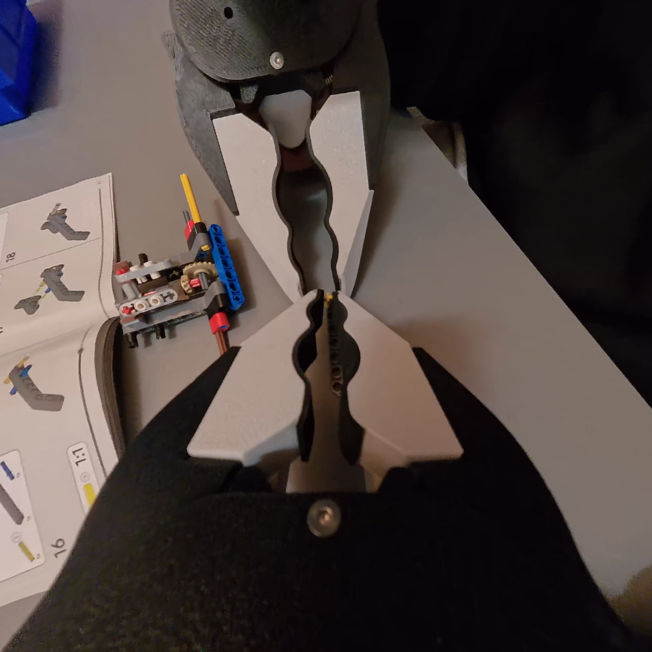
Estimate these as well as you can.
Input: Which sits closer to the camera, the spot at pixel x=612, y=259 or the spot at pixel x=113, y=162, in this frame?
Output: That would be the spot at pixel x=612, y=259.
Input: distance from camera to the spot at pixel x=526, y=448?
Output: The depth is 136 mm.
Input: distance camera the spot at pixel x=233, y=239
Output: Its depth is about 197 mm.
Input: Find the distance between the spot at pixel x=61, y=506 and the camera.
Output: 136 mm.
